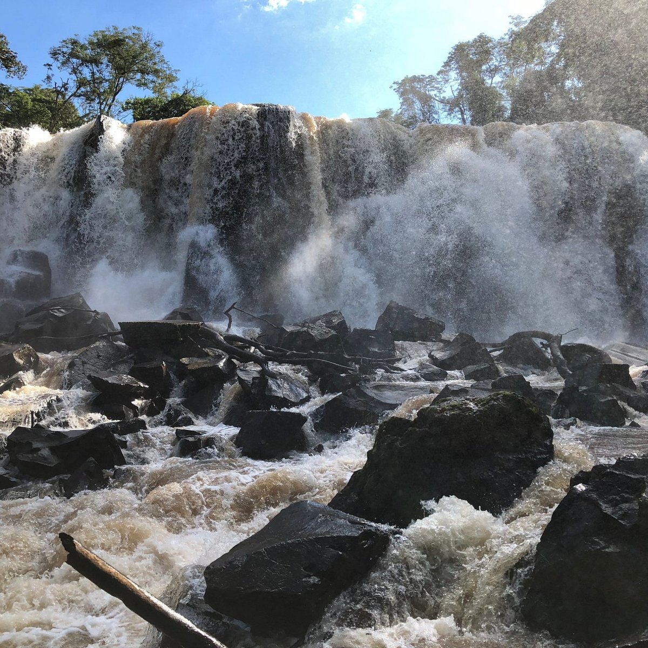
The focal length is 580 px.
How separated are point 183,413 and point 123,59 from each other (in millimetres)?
30903

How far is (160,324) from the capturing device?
10305 millimetres

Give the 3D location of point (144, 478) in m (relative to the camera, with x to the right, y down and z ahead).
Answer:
(-1.94, 1.67, 6.23)

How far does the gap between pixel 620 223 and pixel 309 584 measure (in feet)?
61.1

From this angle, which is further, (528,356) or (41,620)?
(528,356)

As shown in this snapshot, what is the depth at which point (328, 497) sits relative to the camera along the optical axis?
5.48 meters

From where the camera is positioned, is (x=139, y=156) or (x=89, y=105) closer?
(x=139, y=156)

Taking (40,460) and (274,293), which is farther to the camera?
(274,293)

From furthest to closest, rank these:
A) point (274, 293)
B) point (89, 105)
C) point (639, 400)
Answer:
point (89, 105), point (274, 293), point (639, 400)

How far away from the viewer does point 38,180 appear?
17891 millimetres

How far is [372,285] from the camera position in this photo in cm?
1770

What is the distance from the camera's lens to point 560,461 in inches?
194

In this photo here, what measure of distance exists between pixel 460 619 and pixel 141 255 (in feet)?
54.2

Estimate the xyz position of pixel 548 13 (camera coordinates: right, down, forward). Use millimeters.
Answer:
(14306, -19733, 36656)

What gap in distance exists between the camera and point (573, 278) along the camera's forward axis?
17781mm

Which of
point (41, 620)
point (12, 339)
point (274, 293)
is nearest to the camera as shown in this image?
point (41, 620)

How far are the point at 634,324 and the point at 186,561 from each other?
55.9ft

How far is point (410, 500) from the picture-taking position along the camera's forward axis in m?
4.42

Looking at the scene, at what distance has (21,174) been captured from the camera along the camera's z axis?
17.8 metres

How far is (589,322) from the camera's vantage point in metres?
17.3

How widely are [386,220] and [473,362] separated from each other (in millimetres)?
8356

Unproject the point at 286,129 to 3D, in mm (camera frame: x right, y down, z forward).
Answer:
(-1115, -5769, 17125)

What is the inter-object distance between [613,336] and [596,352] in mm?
7382
